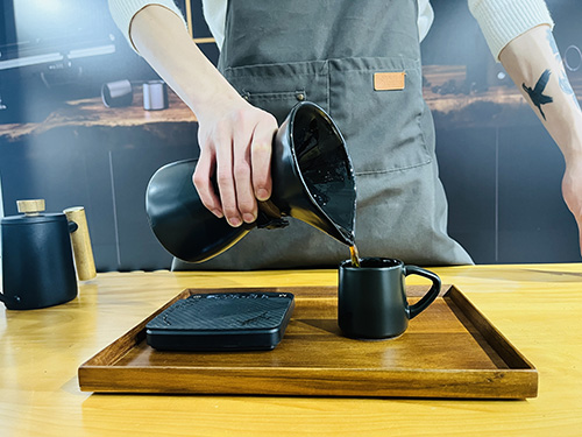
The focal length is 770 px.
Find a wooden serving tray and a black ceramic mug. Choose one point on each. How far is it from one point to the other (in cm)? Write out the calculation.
Wooden serving tray: at (331, 359), depth ~ 74.2 cm
Black ceramic mug: at (378, 297), depth ~ 78.9 cm
Difference in the image plane ~ 7.5 cm
Depth difference = 78.9 - 74.2 = 4.7 cm
Distance = sqrt(difference in the image plane**2 + depth difference**2) = sqrt(7.5**2 + 4.7**2) = 8.9 cm
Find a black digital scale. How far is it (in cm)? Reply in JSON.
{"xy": [222, 322], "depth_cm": 79.3}
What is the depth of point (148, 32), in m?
1.055
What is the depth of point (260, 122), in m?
0.856
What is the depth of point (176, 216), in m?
0.867
